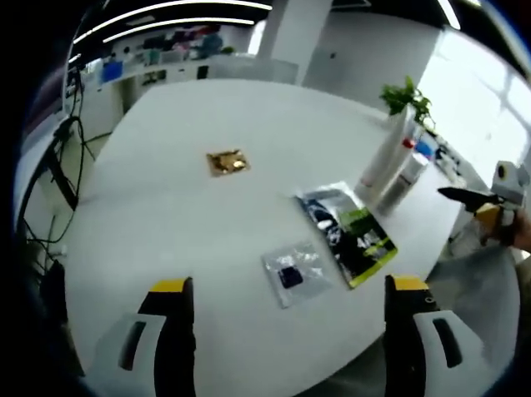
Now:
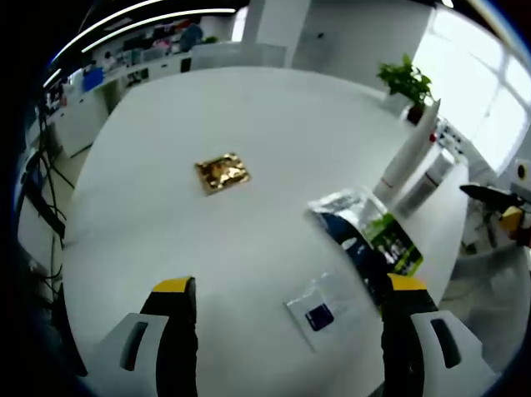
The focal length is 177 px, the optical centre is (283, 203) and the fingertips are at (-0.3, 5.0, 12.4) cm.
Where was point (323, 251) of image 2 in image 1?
[301, 227]
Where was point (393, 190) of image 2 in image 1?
[371, 189]
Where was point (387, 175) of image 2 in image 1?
[365, 175]
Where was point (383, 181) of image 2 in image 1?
[362, 180]
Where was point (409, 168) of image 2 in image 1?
[385, 170]
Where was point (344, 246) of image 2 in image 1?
[320, 226]
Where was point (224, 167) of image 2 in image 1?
[230, 158]
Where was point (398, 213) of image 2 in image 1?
[374, 209]
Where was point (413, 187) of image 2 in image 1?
[388, 187]
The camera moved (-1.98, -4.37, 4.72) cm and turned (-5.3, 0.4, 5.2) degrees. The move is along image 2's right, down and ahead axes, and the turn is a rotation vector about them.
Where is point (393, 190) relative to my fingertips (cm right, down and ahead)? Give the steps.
Same point in image 1: (371, 189)
Lens distortion: too large to triangulate
Depth by eye ≈ 22.9 cm
Right of the camera ≈ 16.3 cm
Down from the camera ≈ -2.0 cm
From the fingertips = (right, down, depth) - fingertips = (16.3, -2.0, 22.9) - (-0.3, 5.0, 12.4) = (16.6, -7.0, 10.5) cm
Between the fingers? no
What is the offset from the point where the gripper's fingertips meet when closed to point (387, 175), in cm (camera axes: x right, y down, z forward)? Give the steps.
Same point in image 1: (365, 175)
Lens distortion: too large to triangulate
Depth by eye ≈ 22.2 cm
Right of the camera ≈ 14.9 cm
Down from the camera ≈ -4.0 cm
From the fingertips = (right, down, depth) - fingertips = (14.9, -4.0, 22.2) - (-0.3, 5.0, 12.4) = (15.2, -9.0, 9.8) cm
Between the fingers? no
